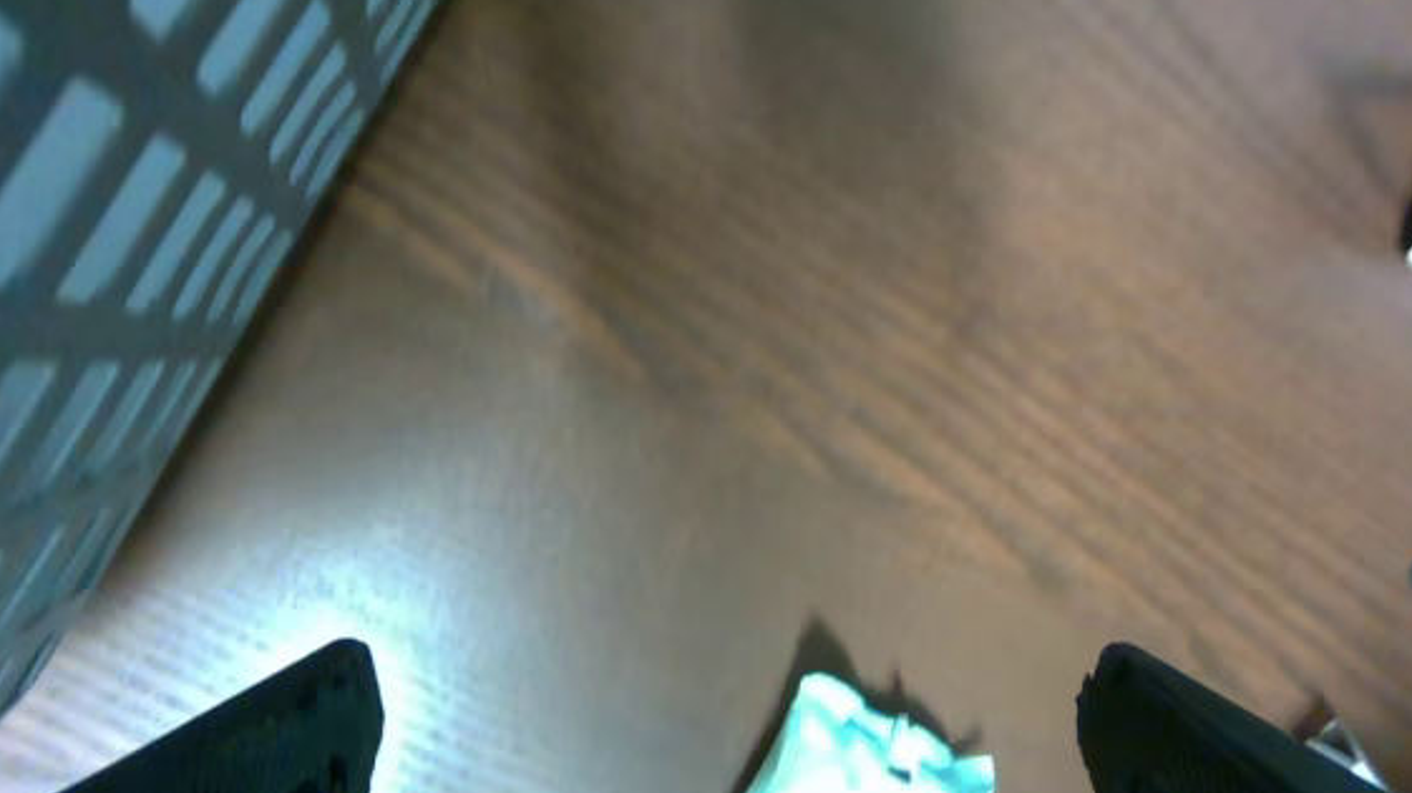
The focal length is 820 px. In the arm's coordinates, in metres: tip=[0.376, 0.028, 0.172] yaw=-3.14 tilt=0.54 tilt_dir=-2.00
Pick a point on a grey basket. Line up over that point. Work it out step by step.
Grey basket: at (152, 81)
Where the gripper would land: (586, 517)
Error right in the picture ≈ -0.071 m
Error up in the picture ≈ 0.075 m
Picture right, in the arm's axes = (cos(yaw), sin(yaw)) = (cos(-3.14), sin(-3.14)) = (-1.000, -0.002)
Picture up, in the arm's axes = (-sin(yaw), cos(yaw)) = (0.002, -1.000)
Move = error right × picture right + error up × picture up = -0.071 × (-1.000, -0.002) + 0.075 × (0.002, -1.000) = (0.071, -0.075) m
Target = tip + move = (0.376, 0.028) + (0.071, -0.075) = (0.447, -0.047) m
Length of the move = √(0.071² + (-0.075)²) = 0.103 m
Lined up to begin with (within 0.02 m)? 0.103 ≥ 0.02, so no
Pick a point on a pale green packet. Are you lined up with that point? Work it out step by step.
Pale green packet: at (862, 786)
Where the gripper would land: (586, 517)
Error right in the picture ≈ 0.088 m
Error up in the picture ≈ -0.086 m
Picture right, in the arm's axes = (cos(yaw), sin(yaw)) = (cos(-3.14), sin(-3.14)) = (-1.000, -0.002)
Picture up, in the arm's axes = (-sin(yaw), cos(yaw)) = (0.002, -1.000)
Move = error right × picture right + error up × picture up = 0.088 × (-1.000, -0.002) + (-0.086) × (0.002, -1.000) = (-0.088, 0.086) m
Target = tip + move = (0.376, 0.028) + (-0.088, 0.086) = (0.288, 0.114) m
Length of the move = √((-0.088)² + 0.086²) = 0.123 m
Lined up (within 0.02 m)? 0.123 ≥ 0.02, so no
